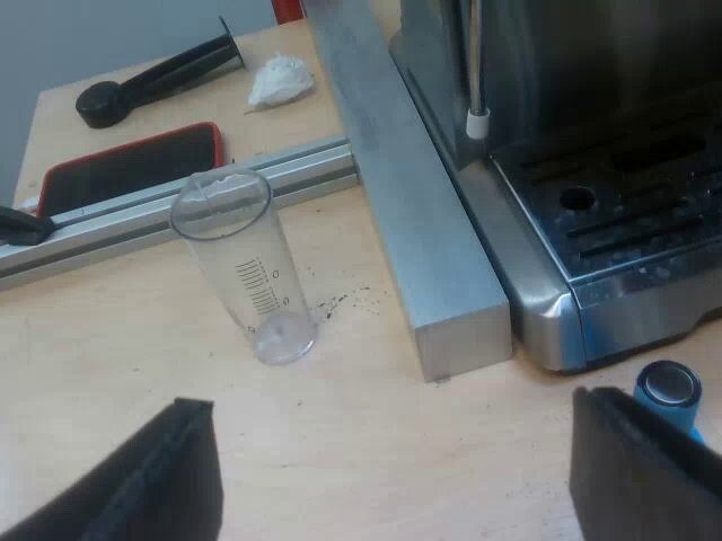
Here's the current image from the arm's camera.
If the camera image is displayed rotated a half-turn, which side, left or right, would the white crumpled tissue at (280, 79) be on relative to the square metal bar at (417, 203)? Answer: Right.
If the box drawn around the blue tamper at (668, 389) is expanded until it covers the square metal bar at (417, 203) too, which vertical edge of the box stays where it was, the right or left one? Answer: Right.
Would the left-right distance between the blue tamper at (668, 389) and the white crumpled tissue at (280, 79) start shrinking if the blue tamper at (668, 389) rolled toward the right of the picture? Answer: No.
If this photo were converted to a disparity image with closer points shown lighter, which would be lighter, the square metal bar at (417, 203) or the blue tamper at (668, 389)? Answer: The blue tamper.
